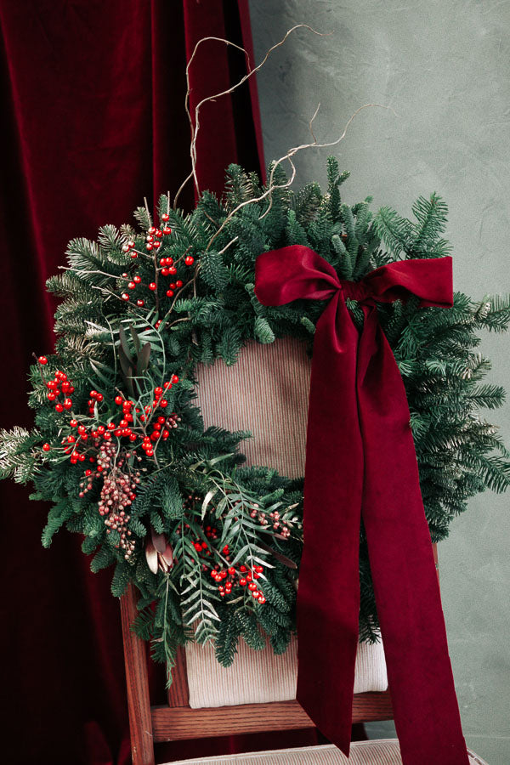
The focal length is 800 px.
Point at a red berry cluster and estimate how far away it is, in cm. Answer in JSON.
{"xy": [238, 579], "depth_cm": 93.0}
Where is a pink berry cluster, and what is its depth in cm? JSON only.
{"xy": [114, 492], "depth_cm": 89.3}
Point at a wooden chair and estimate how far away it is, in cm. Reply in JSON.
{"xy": [207, 718], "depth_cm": 101.3}
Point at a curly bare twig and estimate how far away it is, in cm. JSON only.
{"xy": [224, 92], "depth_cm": 103.2}
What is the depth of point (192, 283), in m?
0.976
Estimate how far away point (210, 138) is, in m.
1.253
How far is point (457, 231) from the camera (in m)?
1.358
